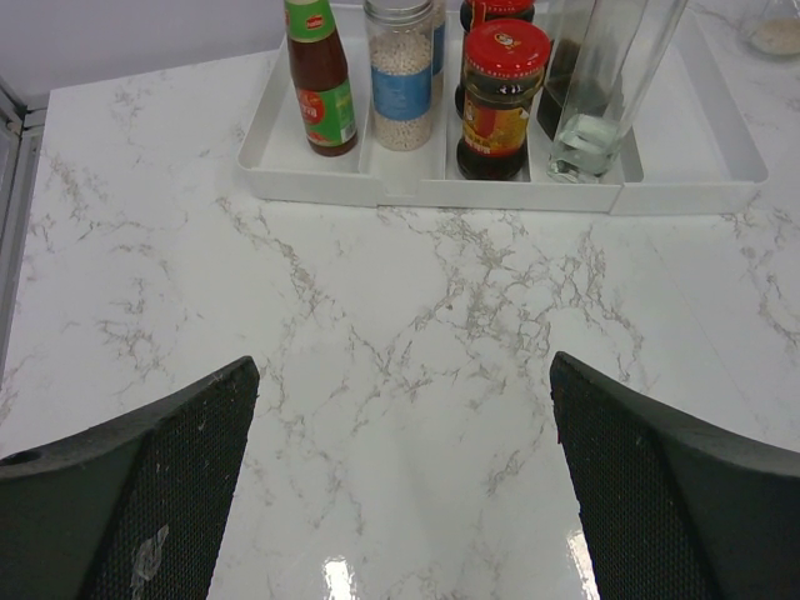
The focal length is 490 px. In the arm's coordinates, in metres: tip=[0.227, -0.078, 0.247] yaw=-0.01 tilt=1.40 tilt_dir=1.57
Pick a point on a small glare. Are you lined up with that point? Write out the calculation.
Small glare: at (340, 580)
Going straight down, the gripper lands at: (416, 491)
Offset right in the picture ≈ -0.053 m
Offset up in the picture ≈ -0.058 m
Picture right, in the arm's axes = (cos(yaw), sin(yaw)) = (cos(-0.01), sin(-0.01)) = (1.000, -0.010)
Picture up, in the arm's axes = (-sin(yaw), cos(yaw)) = (0.010, 1.000)
Move = offset right × picture right + offset up × picture up = -0.053 × (1.000, -0.010) + (-0.058) × (0.010, 1.000) = (-0.054, -0.057) m
Target = tip + move = (0.227, -0.078) + (-0.054, -0.057) = (0.173, -0.135) m
Length of the move = √((-0.054)² + (-0.057)²) = 0.079 m
Lined up (within 0.02 m)? 0.079 ≥ 0.02, so no
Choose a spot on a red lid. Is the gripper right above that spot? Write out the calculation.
Red lid: at (506, 49)
Going straight down, the gripper lands at: (416, 491)
Offset right in the picture ≈ 0.076 m
Offset up in the picture ≈ 0.297 m
Picture right, in the arm's axes = (cos(yaw), sin(yaw)) = (cos(-0.01), sin(-0.01)) = (1.000, -0.010)
Picture up, in the arm's axes = (-sin(yaw), cos(yaw)) = (0.010, 1.000)
Move = offset right × picture right + offset up × picture up = 0.076 × (1.000, -0.010) + 0.297 × (0.010, 1.000) = (0.079, 0.296) m
Target = tip + move = (0.227, -0.078) + (0.079, 0.296) = (0.306, 0.218) m
Length of the move = √(0.079² + 0.296²) = 0.306 m
Lined up (within 0.02 m)? 0.306 ≥ 0.02, so no
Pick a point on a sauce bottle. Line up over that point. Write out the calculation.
Sauce bottle: at (318, 61)
Going straight down, the gripper lands at: (416, 491)
Offset right in the picture ≈ -0.078 m
Offset up in the picture ≈ 0.331 m
Picture right, in the arm's axes = (cos(yaw), sin(yaw)) = (cos(-0.01), sin(-0.01)) = (1.000, -0.010)
Picture up, in the arm's axes = (-sin(yaw), cos(yaw)) = (0.010, 1.000)
Move = offset right × picture right + offset up × picture up = -0.078 × (1.000, -0.010) + 0.331 × (0.010, 1.000) = (-0.075, 0.332) m
Target = tip + move = (0.227, -0.078) + (-0.075, 0.332) = (0.152, 0.254) m
Length of the move = √((-0.075)² + 0.332²) = 0.340 m
Already lined up (within 0.02 m)? 0.340 ≥ 0.02, so no
